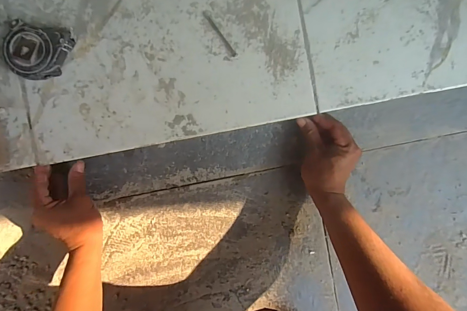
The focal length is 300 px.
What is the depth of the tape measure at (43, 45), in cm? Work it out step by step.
Edges: (2, 44), (75, 44)
Physical size ~ 9.6 cm
Size in the image = 75 - 2 = 73 px
Distance from the camera = focal length * physical size / size in the image = 300 * 9.6 / 73 = 39.5 cm
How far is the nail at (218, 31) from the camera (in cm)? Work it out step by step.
Edges: (204, 11), (235, 56)
Physical size ~ 7.7 cm
Size in the image = sqrt((235 - 204)**2 + (56 - 11)**2) = 55 px
Distance from the camera = focal length * physical size / size in the image = 300 * 7.7 / 55 = 42.0 cm
